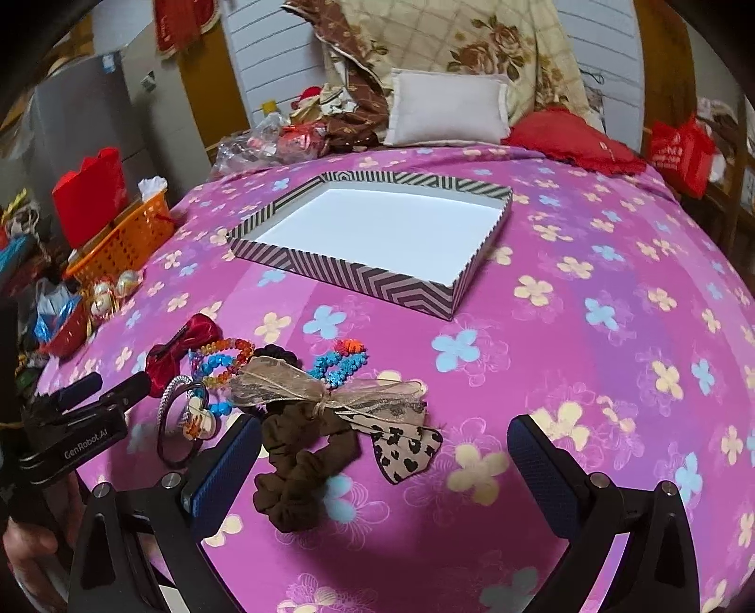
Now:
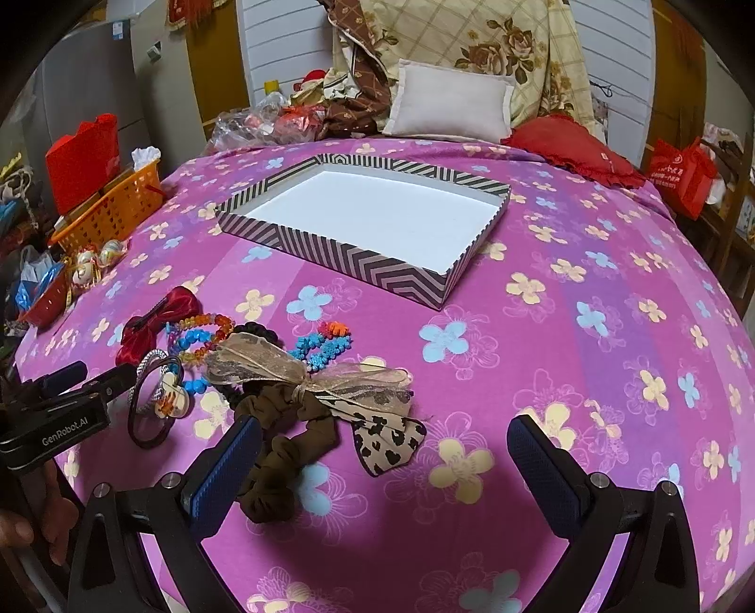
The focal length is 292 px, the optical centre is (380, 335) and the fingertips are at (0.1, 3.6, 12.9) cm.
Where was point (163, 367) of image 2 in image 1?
[188, 392]
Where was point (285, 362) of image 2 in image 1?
[304, 382]
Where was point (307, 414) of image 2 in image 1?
[328, 429]
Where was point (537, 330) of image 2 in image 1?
[547, 331]
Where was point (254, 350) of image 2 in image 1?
[274, 372]
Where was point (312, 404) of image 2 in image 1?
[332, 419]
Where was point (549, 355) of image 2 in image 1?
[560, 354]
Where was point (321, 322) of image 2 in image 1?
[337, 340]
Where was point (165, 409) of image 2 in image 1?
[193, 431]
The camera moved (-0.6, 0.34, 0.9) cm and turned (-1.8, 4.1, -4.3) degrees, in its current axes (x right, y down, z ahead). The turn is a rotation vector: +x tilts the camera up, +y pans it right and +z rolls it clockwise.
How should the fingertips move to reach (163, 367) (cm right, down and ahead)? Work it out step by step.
Match in image 1: (188, 392)
Lens distortion: too large to triangulate
Estimated depth ~ 18.7 cm
Right of the camera ~ -17.5 cm
Down from the camera ~ 2.6 cm
Offset = (right, down, depth) - fingertips = (-17.5, 2.6, 18.7) - (0.1, 3.6, 12.9) = (-17.6, -1.0, 5.8) cm
If I closed now, would that point be between the fingertips? no
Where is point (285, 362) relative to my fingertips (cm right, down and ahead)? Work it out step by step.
Match in image 1: (304, 382)
Lens distortion: small
With the camera's turn undone = (304, 382) rotated by (1.8, -4.1, 4.3) degrees = (279, 367)
Parallax in x = 279 - 285 = -6 px, too small to triangulate
Estimated depth ~ 15.8 cm
Right of the camera ~ -5.4 cm
Down from the camera ~ 1.5 cm
Offset = (right, down, depth) - fingertips = (-5.4, 1.5, 15.8) - (0.1, 3.6, 12.9) = (-5.5, -2.1, 2.9) cm
If I closed now, would that point be between the fingertips? no
